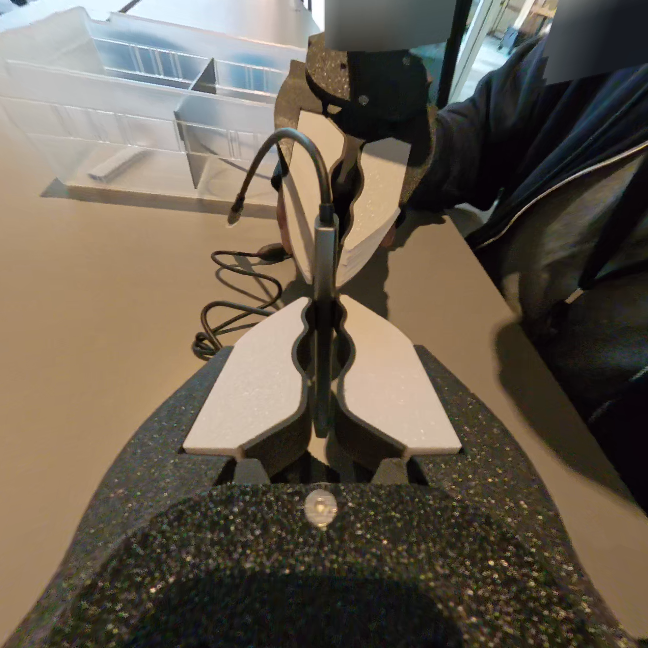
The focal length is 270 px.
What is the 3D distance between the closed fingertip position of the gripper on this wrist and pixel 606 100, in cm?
29.7

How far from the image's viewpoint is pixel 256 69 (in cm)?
36.6

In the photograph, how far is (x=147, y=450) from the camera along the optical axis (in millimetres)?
62

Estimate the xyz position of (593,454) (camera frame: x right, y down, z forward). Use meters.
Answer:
(0.205, 0.100, 0.207)

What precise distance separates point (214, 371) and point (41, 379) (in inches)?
6.97

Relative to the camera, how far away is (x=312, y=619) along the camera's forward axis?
38 millimetres

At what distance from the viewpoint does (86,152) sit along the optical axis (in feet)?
0.852

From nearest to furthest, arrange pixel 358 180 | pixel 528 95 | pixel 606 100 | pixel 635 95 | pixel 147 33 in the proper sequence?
pixel 358 180 → pixel 635 95 → pixel 606 100 → pixel 528 95 → pixel 147 33

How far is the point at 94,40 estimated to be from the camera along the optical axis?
0.333 m

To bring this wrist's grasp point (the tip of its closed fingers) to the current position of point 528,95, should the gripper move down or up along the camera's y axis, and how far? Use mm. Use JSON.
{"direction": "up", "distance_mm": 229}

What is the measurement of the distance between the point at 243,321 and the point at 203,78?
0.994 ft

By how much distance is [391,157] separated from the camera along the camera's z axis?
15.0 cm

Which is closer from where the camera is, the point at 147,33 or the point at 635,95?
the point at 635,95

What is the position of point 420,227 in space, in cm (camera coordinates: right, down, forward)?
(12.4, -12.4, 34.9)

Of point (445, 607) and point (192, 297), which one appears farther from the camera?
point (192, 297)

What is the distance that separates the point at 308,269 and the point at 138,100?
232 millimetres

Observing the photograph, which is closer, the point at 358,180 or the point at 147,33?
the point at 358,180

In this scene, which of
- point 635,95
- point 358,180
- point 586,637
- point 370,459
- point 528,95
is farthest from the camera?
point 528,95

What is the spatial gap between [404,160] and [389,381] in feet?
0.434

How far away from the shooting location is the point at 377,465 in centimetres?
7.0

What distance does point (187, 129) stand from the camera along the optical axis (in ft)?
0.808

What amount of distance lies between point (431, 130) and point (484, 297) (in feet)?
0.627

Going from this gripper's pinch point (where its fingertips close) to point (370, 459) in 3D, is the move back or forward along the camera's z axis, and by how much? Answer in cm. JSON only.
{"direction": "back", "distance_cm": 7.3}

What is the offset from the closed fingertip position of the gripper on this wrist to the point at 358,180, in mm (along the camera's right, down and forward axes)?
(20, -69, 9)

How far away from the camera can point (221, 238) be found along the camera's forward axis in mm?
278

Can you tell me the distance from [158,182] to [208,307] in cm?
17.2

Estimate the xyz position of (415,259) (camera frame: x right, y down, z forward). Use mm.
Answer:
(104, -73, 308)
